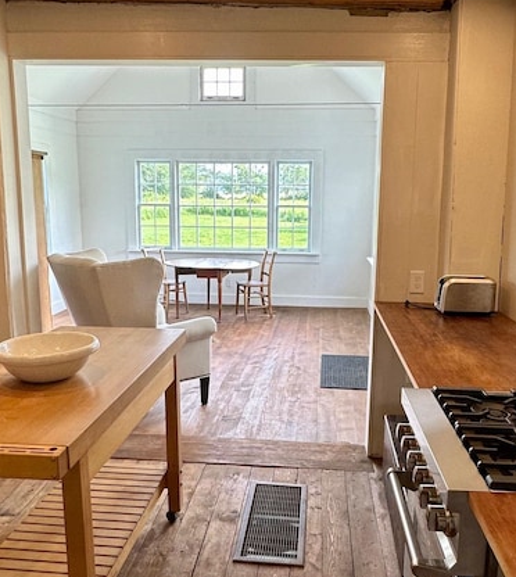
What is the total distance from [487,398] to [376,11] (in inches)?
79.9

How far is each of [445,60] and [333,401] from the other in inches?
93.9

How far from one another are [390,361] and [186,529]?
1.36 m

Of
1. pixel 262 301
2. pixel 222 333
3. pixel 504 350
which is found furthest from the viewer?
pixel 262 301

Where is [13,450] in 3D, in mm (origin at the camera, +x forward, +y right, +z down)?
(1273, -607, 396)

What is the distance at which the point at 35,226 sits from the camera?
9.82 ft

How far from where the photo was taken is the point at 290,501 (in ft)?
8.56

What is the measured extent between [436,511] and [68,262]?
2.66 metres

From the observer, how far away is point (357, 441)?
327 cm

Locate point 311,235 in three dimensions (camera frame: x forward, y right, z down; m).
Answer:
(7.16, 0.72, -0.75)

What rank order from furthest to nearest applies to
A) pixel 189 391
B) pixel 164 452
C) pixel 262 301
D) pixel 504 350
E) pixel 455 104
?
1. pixel 262 301
2. pixel 189 391
3. pixel 164 452
4. pixel 455 104
5. pixel 504 350

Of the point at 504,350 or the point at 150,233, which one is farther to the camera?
the point at 150,233

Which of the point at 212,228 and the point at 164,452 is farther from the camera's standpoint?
the point at 212,228

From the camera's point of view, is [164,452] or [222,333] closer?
[164,452]

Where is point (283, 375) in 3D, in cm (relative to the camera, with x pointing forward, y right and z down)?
(447, 20, 72)

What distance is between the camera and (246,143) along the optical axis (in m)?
6.99

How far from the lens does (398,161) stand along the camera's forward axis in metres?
2.77

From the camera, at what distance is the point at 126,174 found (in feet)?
23.5

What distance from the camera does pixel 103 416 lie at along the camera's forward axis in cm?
148

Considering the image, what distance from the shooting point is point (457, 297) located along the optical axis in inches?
99.2

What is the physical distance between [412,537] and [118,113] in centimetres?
673

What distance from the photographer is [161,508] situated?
2.51 meters

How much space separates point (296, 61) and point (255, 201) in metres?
4.51
